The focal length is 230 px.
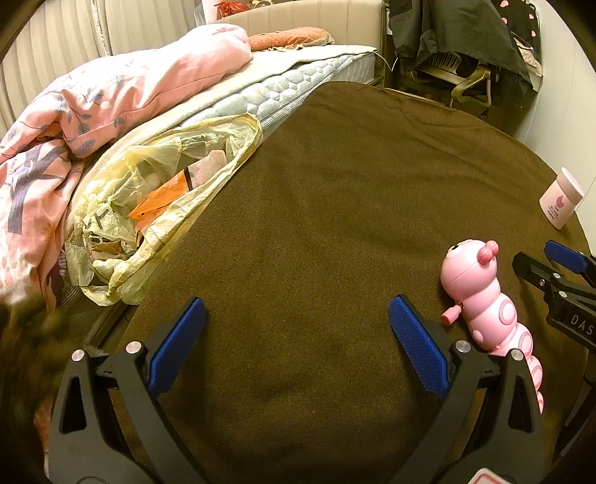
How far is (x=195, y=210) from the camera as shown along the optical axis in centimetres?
15.5

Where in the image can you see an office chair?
(465, 81)

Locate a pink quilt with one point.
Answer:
(111, 92)

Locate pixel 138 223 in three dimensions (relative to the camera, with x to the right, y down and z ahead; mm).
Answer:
(-189, -17, 228)

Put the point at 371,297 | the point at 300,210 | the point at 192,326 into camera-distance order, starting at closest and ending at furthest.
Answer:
the point at 192,326
the point at 371,297
the point at 300,210

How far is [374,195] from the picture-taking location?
161 mm

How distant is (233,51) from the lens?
1.386 feet

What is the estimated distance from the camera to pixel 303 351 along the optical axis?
0.101m

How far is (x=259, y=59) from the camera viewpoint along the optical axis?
63.2cm

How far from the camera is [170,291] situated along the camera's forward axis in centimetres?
12.0

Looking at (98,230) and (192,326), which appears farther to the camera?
(98,230)

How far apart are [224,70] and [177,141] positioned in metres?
0.300

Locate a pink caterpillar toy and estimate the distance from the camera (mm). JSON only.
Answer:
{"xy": [484, 297], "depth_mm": 85}

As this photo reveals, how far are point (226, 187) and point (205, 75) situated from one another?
39.6cm

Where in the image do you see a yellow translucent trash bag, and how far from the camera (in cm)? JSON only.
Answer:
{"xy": [164, 194], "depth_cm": 18.7}

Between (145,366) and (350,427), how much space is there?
91mm

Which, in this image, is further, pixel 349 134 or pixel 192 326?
pixel 349 134

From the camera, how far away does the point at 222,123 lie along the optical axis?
260 millimetres

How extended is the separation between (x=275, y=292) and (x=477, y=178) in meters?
0.229

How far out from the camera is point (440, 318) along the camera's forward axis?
0.344 ft

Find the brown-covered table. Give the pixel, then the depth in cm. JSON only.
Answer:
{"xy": [316, 231], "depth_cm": 14.3}

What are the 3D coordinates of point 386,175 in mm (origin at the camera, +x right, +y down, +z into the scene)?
(75, -52, 175)
